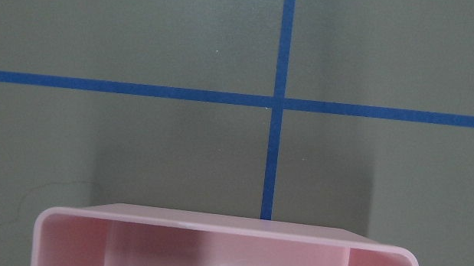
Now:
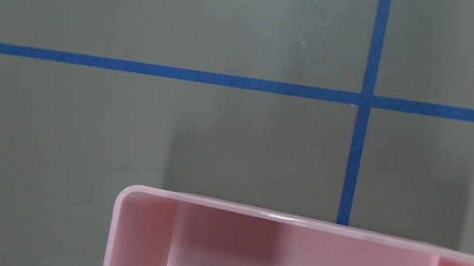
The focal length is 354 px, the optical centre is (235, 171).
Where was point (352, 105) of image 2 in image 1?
[266, 108]
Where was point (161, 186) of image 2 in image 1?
[88, 199]
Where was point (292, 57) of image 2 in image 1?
[207, 65]
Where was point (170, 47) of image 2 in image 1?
[86, 59]
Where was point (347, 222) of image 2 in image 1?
[270, 216]
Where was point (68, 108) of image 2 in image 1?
out of view
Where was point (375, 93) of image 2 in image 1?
[286, 96]
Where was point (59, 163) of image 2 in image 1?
out of view
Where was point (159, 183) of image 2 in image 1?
[87, 195]
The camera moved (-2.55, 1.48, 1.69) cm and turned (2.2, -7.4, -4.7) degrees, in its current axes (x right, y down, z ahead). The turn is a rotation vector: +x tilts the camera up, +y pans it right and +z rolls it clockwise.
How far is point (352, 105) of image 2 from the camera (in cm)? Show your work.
Same point in image 1: (266, 108)
Lens distortion: small
With the camera's turn undone = (266, 108) rotated by (-2.2, 7.4, 4.7) degrees = (317, 125)
Shift in x = 317 - 352 = -35 px
Pixels from centre = 317 - 235 = 82 px
Depth = (focal length × move right - pixels from centre × move ahead) / shift = (354 × (-2.55) - 82 × 1.69) / (-35) = (-902.7 - 138.58) / (-35) = -1041.28 / (-35) = 29.8 cm
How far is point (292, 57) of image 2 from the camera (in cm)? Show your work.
Same point in image 1: (207, 65)
Lens distortion: small
With the camera's turn undone = (207, 65) rotated by (-2.2, 7.4, 4.7) degrees = (261, 80)
Shift in x = 261 - 292 = -31 px
Pixels from centre = 261 - 235 = 26 px
Depth = (focal length × move right - pixels from centre × move ahead) / shift = (354 × (-2.55) - 26 × 1.69) / (-31) = (-902.7 - 43.94) / (-31) = -946.64 / (-31) = 30.5 cm
